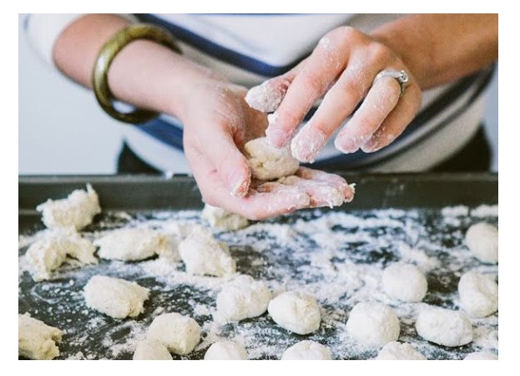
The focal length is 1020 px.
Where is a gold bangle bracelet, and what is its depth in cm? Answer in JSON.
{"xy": [108, 59], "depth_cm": 64.7}
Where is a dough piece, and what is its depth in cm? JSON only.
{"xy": [132, 244], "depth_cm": 61.6}
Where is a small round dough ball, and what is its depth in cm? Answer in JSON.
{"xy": [115, 297], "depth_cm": 57.0}
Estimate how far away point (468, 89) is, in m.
0.713
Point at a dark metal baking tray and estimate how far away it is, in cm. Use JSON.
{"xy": [189, 200], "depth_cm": 67.0}
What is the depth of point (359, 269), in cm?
61.7
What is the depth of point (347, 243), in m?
0.641
